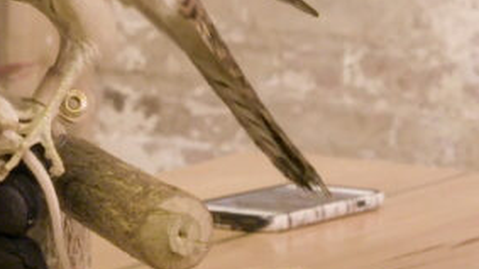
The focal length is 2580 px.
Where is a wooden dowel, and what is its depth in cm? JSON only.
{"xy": [114, 219], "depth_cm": 101.8}
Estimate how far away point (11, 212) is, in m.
1.002
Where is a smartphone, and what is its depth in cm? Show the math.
Location: (288, 207)
Opposite edges: (209, 210), (385, 197)
Span in the image = sqrt((385 - 209)**2 + (210 - 197)**2) = 176 px
Physical span ~ 10.9 cm
Distance = focal length * physical span / span in the image = 2580 * 10.9 / 176 = 159.8 cm
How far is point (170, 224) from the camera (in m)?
0.994
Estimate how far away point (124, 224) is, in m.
1.011
